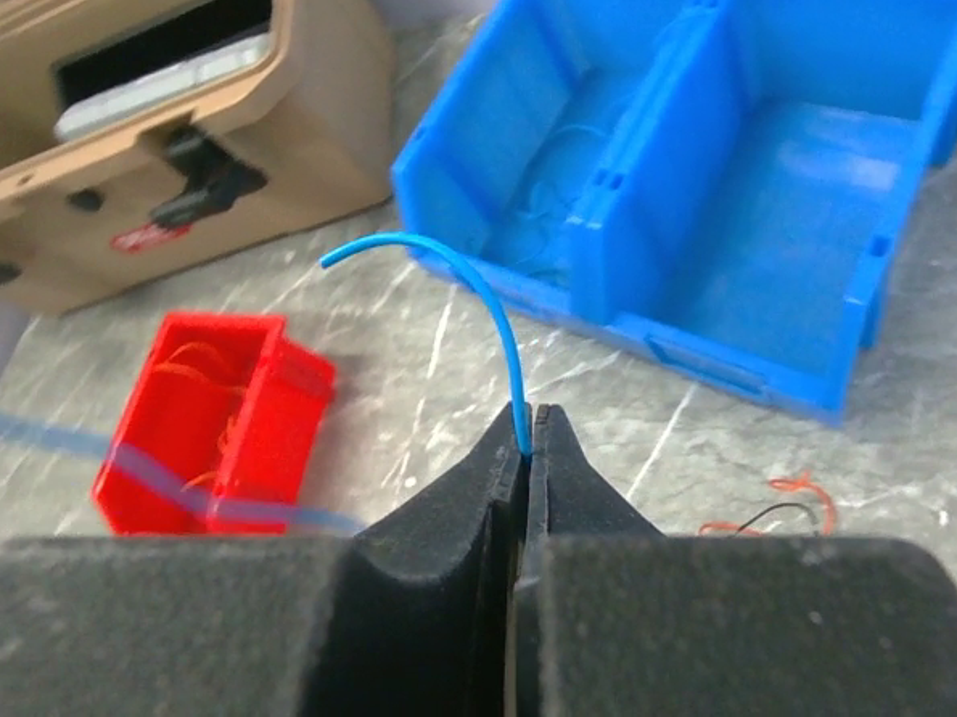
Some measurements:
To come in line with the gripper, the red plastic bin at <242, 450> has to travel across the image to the right.
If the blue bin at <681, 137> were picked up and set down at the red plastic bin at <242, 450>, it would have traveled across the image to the left.
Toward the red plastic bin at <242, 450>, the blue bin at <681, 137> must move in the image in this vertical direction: down.
